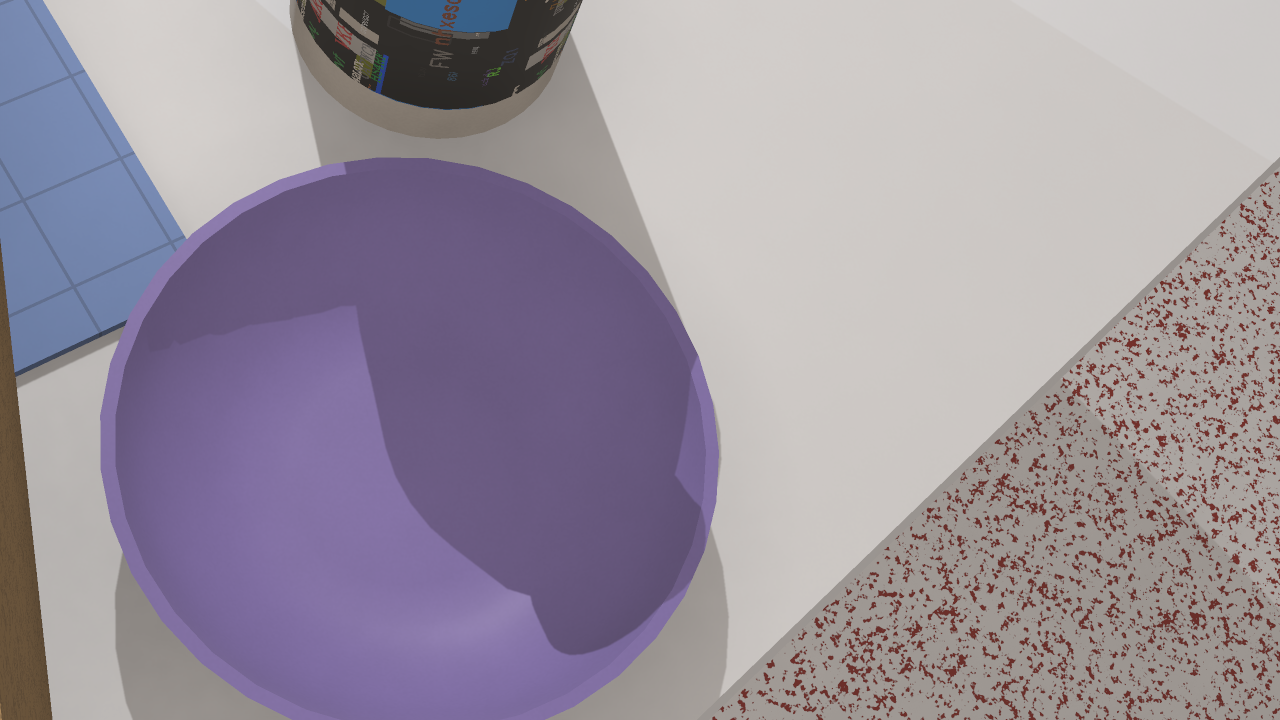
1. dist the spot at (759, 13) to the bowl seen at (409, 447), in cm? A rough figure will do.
16 centimeters.
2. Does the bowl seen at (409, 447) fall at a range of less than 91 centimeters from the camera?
Yes.
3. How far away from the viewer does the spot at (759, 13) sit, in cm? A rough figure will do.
48 centimeters.
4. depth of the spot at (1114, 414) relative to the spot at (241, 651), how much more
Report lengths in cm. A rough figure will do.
106 centimeters.
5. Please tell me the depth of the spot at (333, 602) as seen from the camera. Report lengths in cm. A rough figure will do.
40 centimeters.
